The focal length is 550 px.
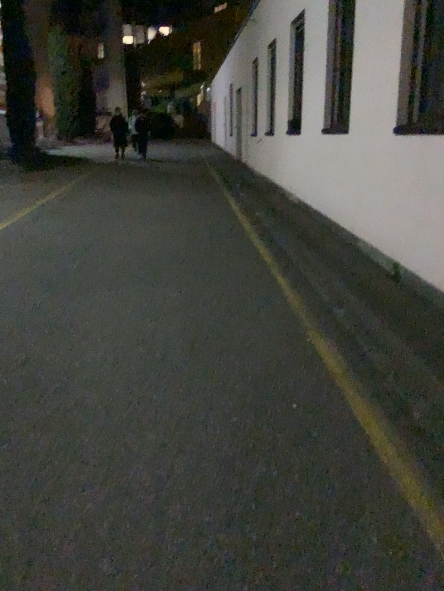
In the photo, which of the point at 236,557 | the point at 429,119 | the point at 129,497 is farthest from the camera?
the point at 429,119

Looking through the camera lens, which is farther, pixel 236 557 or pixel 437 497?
pixel 437 497

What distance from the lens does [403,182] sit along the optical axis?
4489 millimetres

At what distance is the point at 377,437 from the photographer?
2.55m

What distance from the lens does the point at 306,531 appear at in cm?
195

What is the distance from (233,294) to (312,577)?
2.95 meters

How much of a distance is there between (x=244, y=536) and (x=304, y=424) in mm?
834

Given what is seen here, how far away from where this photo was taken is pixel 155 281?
4838 millimetres

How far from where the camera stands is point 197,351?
346 cm

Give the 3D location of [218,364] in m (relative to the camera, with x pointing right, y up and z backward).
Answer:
(-0.02, -0.41, -3.28)

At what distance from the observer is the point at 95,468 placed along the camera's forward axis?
226 centimetres

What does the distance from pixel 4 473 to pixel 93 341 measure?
1.41 m

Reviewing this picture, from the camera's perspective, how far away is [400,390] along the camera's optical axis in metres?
2.99

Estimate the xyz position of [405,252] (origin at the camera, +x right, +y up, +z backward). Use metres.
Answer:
(1.48, 0.35, -4.48)

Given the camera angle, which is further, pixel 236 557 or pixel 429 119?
pixel 429 119

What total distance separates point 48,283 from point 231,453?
285cm

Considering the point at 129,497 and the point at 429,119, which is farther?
the point at 429,119

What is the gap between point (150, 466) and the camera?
2291 mm

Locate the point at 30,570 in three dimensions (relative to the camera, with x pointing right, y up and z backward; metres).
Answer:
(-0.61, -0.88, -1.75)

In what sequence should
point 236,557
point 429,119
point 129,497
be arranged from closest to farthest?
1. point 236,557
2. point 129,497
3. point 429,119

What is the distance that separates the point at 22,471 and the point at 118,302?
7.09ft

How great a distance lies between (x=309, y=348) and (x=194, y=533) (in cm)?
182

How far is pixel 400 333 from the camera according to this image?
12.1 feet
